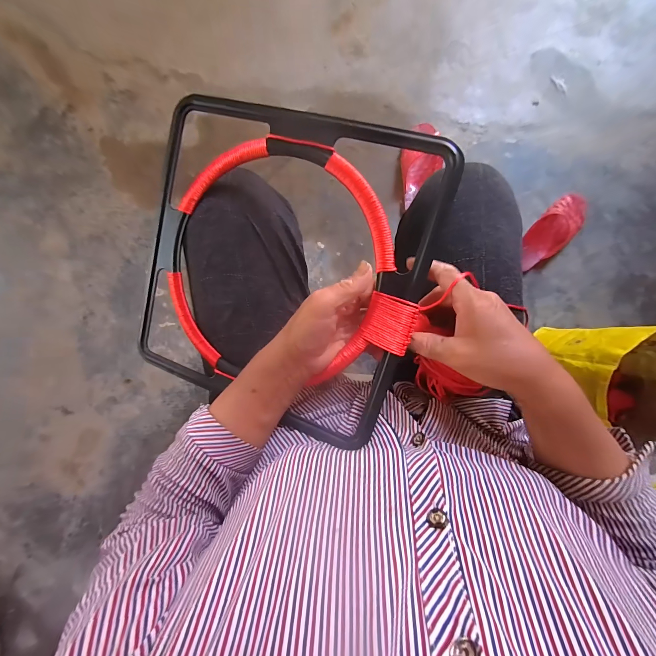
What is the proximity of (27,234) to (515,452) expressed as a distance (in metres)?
1.134

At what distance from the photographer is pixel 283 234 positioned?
377mm

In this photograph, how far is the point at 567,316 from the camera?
705 mm

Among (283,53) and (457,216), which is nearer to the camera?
(457,216)

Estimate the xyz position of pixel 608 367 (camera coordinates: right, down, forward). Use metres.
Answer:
(0.445, 0.062, 0.466)

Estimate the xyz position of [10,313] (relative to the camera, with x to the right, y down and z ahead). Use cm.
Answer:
(-85.1, -3.8, 78.9)

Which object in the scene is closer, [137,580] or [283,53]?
[137,580]

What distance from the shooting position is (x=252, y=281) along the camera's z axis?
0.348 metres

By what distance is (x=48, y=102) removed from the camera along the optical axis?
78.2cm

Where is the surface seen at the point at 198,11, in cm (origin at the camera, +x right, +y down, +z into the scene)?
(-32.6, -79.7, 73.9)

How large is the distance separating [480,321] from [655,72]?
39.57 inches

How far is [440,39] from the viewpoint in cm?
72.3

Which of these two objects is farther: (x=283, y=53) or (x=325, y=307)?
(x=283, y=53)

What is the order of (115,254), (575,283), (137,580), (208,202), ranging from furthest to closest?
(115,254) → (575,283) → (208,202) → (137,580)

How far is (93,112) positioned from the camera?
780mm

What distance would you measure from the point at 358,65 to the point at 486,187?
65.3cm

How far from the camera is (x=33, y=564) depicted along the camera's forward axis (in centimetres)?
80.9

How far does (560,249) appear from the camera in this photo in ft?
2.268

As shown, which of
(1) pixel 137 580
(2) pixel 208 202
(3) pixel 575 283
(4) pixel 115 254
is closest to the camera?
(1) pixel 137 580

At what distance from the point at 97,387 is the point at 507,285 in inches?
37.51

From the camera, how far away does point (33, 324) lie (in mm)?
787

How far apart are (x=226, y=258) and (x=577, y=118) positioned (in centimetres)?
92.5

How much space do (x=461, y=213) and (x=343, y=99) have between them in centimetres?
62.6
